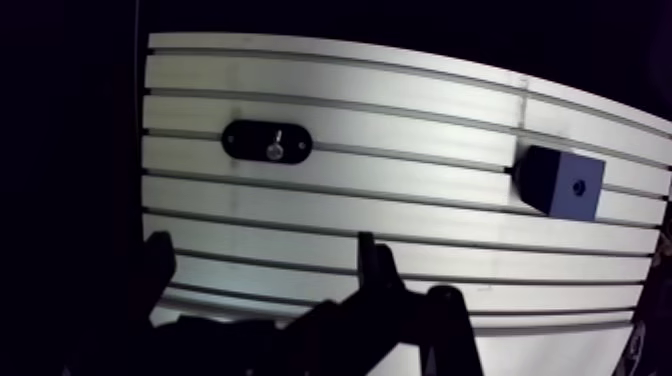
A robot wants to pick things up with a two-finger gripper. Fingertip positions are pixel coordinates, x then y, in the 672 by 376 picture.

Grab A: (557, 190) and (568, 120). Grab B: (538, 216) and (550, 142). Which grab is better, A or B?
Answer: B

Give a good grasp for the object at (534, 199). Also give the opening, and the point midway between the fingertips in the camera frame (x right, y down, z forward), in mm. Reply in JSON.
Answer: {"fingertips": [[541, 216], [549, 142]], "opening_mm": 89, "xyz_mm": [254, -22, 404]}

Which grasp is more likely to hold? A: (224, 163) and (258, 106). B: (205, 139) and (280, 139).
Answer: A

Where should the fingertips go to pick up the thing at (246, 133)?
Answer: [[273, 170], [280, 115]]

